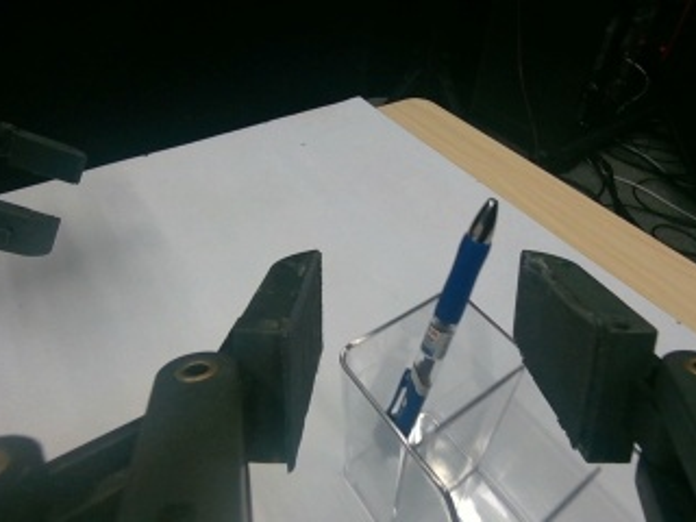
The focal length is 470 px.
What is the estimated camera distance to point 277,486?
0.800ft

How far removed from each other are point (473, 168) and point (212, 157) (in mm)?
259

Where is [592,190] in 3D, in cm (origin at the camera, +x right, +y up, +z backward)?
(82.8, 23.9, -154.4)

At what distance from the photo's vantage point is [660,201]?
4.932 ft

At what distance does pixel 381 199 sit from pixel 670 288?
0.812 ft

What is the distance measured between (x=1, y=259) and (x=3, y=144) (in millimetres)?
96

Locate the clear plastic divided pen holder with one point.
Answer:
[440, 457]

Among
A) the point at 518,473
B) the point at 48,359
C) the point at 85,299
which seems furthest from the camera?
the point at 85,299

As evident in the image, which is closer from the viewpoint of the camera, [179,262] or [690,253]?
[179,262]

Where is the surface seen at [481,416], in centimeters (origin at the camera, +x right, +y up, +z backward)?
(5.4, -6.3, -18.7)

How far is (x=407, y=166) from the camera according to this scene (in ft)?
1.473

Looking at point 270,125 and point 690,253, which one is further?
point 690,253

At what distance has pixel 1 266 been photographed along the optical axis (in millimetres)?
356

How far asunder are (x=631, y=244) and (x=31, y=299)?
47.2 centimetres

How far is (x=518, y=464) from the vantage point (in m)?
0.250

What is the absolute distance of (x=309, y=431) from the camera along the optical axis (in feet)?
0.871

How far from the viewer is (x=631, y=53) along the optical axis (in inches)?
61.82

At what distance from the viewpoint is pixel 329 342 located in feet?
1.009
